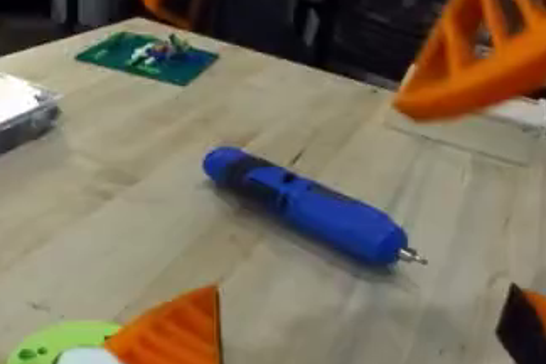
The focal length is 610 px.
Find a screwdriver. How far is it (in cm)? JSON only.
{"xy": [309, 206], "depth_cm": 50.7}
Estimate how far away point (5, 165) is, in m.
0.553
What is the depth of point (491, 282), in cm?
51.1
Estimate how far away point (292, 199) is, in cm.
51.5
